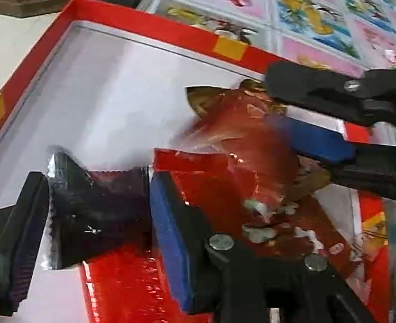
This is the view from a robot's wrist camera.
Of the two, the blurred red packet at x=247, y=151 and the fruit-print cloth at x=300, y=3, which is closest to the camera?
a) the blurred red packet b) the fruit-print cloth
a

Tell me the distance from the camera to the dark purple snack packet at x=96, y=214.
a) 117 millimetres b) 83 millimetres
a

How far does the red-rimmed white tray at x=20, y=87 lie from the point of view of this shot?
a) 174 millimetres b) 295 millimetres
a

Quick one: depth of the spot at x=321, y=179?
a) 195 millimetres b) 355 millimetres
a

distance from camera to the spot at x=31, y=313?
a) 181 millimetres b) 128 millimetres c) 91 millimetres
b

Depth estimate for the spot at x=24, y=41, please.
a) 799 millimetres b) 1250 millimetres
b

